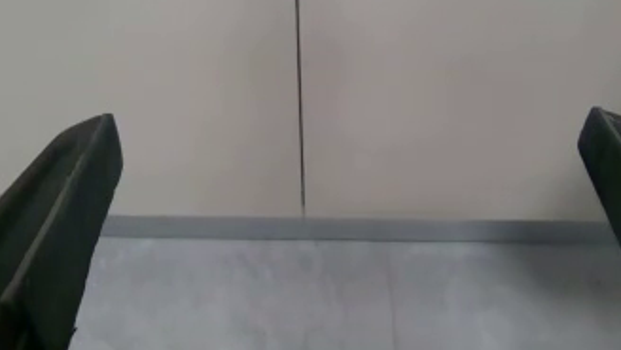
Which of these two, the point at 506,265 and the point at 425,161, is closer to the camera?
the point at 425,161

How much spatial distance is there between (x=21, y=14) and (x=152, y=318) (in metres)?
0.41

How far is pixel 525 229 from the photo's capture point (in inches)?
33.68

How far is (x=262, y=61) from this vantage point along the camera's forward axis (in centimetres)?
60.2

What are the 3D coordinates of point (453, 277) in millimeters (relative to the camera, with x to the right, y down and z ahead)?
(190, 136, 836)

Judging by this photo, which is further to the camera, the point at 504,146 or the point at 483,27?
the point at 504,146

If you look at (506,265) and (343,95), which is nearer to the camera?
(343,95)

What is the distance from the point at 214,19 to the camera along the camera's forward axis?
0.57 m

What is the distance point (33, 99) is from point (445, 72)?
0.42 m

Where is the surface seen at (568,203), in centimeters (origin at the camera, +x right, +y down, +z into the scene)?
(30.4, 3.3, 73.5)

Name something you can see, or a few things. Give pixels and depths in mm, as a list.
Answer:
- grey floor tiles [332, 343]: 779 mm

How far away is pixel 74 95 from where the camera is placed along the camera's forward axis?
0.63 meters

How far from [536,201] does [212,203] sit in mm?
384

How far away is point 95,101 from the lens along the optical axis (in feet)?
2.11

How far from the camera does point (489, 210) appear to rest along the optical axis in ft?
2.46

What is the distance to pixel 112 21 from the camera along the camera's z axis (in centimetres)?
57.2

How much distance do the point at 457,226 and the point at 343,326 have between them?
20.7cm

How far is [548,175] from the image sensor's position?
0.70m
